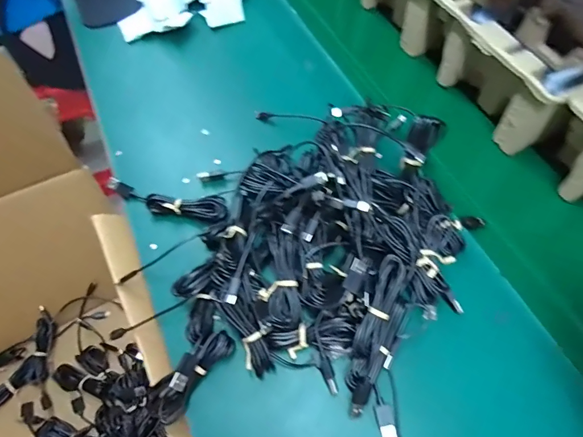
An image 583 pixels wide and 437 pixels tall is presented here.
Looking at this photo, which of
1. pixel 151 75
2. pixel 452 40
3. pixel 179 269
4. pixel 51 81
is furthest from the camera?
pixel 51 81

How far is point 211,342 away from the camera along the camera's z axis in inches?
14.40

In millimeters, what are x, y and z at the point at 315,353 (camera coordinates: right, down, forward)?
(23, 128, 374)

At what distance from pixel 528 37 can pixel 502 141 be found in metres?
0.14

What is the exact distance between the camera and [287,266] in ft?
1.22

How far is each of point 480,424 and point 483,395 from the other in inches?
1.11

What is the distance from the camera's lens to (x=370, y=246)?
0.39 m

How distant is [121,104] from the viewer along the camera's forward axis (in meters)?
0.56

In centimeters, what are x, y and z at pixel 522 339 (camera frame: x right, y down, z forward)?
(23.5, 12.4, 40.1)

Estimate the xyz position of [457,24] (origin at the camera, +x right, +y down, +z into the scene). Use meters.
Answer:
(0.214, -0.251, 0.509)

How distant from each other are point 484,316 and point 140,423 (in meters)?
0.45

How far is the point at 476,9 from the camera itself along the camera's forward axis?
51.1cm

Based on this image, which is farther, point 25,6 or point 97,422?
point 25,6

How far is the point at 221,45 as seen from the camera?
2.036ft

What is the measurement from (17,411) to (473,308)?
64.0 centimetres

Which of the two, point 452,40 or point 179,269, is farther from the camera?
point 452,40

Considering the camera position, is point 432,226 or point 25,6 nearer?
point 432,226

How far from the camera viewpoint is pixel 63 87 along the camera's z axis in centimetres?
91.5

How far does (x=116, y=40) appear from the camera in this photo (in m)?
0.61

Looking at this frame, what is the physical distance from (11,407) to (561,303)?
0.77m

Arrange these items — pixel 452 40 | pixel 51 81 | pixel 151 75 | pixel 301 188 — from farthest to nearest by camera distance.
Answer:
pixel 51 81 > pixel 151 75 > pixel 452 40 > pixel 301 188

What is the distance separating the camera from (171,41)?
0.61 metres

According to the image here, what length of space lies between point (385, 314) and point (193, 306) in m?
0.18
